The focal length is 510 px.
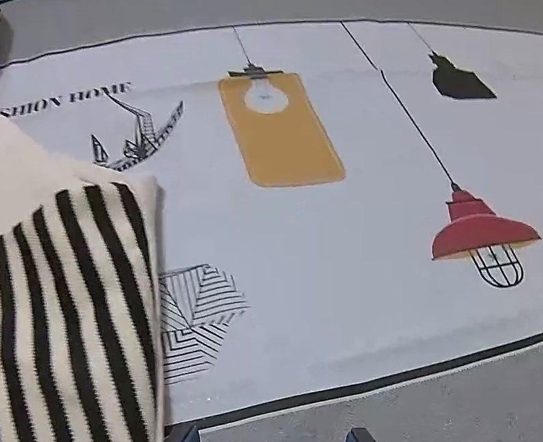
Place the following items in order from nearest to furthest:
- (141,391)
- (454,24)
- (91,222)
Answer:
(141,391) < (91,222) < (454,24)

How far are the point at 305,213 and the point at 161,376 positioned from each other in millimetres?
124

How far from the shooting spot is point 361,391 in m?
0.220

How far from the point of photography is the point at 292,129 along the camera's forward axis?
1.087 feet

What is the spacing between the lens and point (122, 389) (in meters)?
0.198

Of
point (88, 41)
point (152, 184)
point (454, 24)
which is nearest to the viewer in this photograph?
point (152, 184)

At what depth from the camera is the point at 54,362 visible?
7.84 inches

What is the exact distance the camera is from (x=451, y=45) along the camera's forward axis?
43.6 cm

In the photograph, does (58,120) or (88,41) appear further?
(88,41)

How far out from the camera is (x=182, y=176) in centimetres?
29.8

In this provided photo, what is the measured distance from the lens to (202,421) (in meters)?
0.205

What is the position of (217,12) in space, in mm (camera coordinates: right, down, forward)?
(-48, -191, 434)

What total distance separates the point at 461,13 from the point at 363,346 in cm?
41.7

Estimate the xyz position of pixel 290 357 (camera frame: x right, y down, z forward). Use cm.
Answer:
(0.9, 6.3, 22.8)

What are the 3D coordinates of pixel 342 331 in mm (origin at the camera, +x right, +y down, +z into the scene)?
(34, 53, 239)

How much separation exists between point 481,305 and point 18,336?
0.233 meters

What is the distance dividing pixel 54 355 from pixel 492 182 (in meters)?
0.283

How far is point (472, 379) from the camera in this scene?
226 millimetres

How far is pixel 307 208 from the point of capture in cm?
28.8

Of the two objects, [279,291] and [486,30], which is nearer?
[279,291]

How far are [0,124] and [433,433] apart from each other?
312mm

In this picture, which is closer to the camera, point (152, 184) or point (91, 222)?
point (91, 222)

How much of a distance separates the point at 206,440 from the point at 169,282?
0.084 meters
